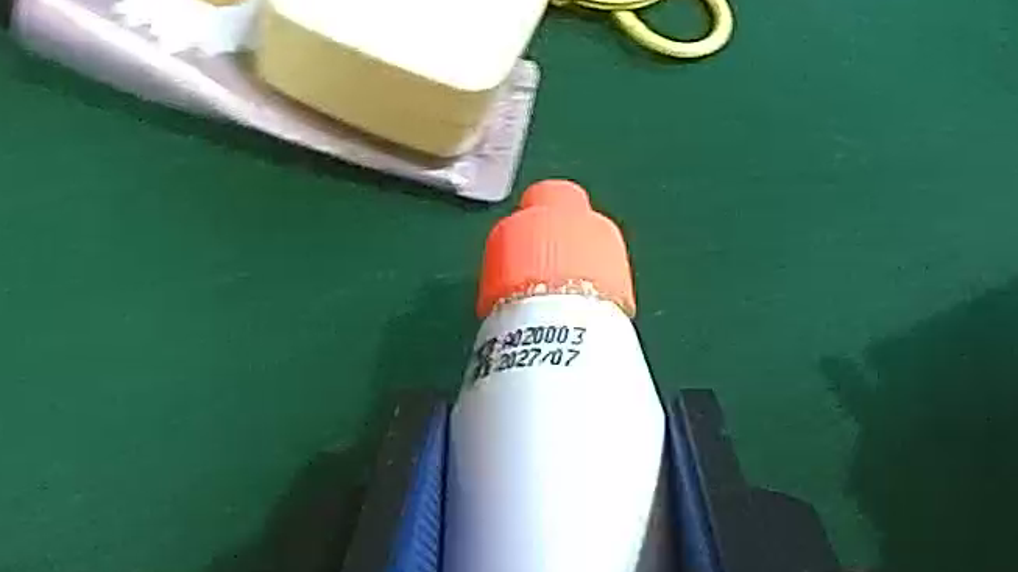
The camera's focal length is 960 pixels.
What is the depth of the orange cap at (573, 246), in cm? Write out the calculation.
True span ≈ 1.9 cm
Endpoints: (486, 249), (624, 245)
Span in pixels = sqrt((624 - 486)^2 + (249 - 245)^2) = 138 px
Depth = focal length * true span / span in pixels = 960 * 1.9 / 138 = 13.2 cm
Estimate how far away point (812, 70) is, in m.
0.21
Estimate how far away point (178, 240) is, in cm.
16.3
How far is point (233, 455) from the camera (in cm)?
14.3
